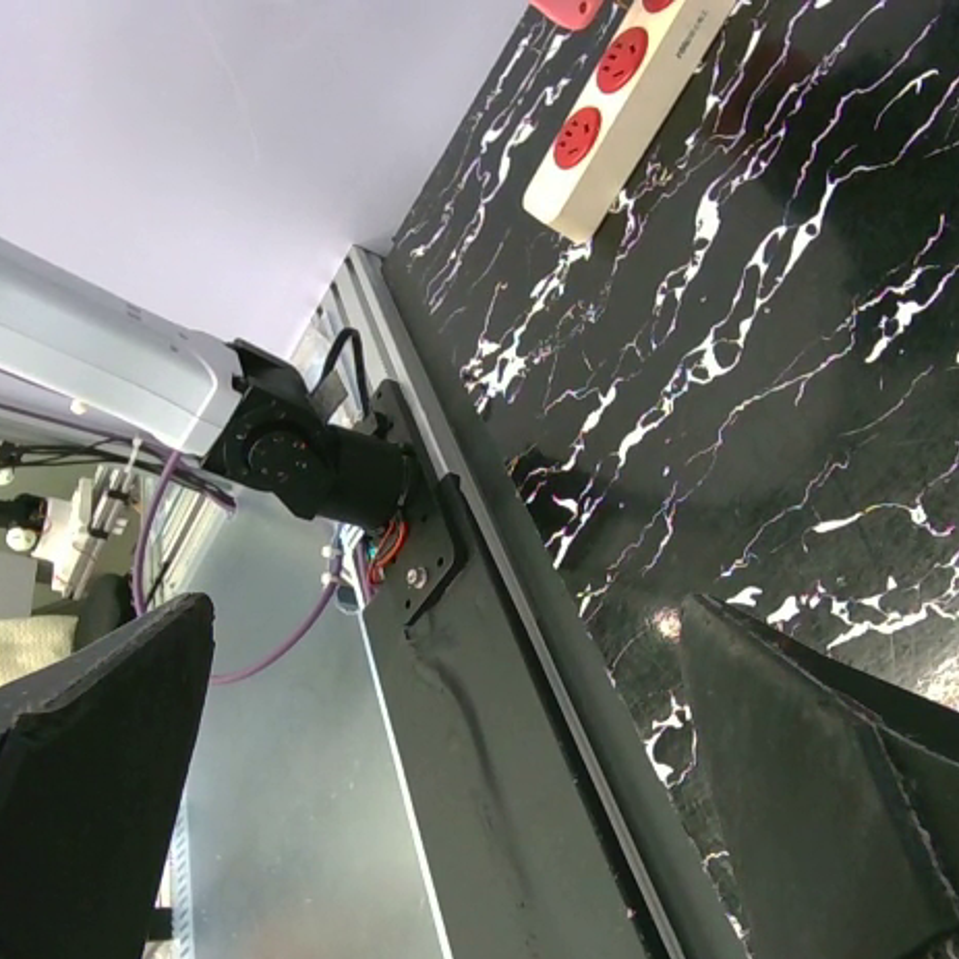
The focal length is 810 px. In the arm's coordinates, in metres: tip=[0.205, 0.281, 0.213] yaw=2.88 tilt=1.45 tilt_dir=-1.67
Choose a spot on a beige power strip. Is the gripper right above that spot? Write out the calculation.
Beige power strip: at (659, 46)
Where the gripper would land: (950, 745)
Gap right in the picture ≈ -0.026 m
Gap up in the picture ≈ 0.357 m
Picture right, in the arm's axes = (cos(yaw), sin(yaw)) = (cos(2.88), sin(2.88)) = (-0.966, 0.259)
Picture up, in the arm's axes = (-sin(yaw), cos(yaw)) = (-0.259, -0.966)
Move = gap right × picture right + gap up × picture up = -0.026 × (-0.966, 0.259) + 0.357 × (-0.259, -0.966) = (-0.067, -0.352) m
Target = tip + move = (0.205, 0.281) + (-0.067, -0.352) = (0.138, -0.071) m
Length of the move = √((-0.067)² + (-0.352)²) = 0.358 m
Lined up (within 0.02 m)? 0.358 ≥ 0.02, so no
